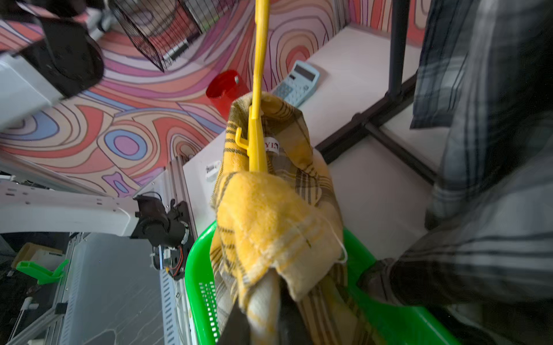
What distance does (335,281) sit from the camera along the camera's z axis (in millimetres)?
82

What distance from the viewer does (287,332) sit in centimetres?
6.3

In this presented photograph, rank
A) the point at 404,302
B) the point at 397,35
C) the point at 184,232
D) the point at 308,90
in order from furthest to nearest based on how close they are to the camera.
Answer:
the point at 308,90 → the point at 184,232 → the point at 397,35 → the point at 404,302

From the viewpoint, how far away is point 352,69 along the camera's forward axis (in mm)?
536

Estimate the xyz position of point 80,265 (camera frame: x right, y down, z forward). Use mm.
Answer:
(-652, 304, 674)

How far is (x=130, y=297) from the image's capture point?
0.51 meters

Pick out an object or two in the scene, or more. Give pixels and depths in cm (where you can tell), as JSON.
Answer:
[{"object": "pale blue calculator", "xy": [299, 80], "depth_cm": 56.9}, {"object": "red plastic cup", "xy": [224, 89]}]

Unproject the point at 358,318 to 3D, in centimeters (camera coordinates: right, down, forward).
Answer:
(3.0, 4.6, 6.4)

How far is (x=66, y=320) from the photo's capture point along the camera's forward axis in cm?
57.3

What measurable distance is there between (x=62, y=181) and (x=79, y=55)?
569 mm

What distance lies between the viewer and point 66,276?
67.9 centimetres

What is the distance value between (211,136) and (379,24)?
0.64m

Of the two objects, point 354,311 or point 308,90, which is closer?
point 354,311

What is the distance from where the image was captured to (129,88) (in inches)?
21.21

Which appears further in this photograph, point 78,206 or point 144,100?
point 144,100

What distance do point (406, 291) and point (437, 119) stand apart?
353mm

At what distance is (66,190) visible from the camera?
23.76 inches

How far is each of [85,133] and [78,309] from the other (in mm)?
485
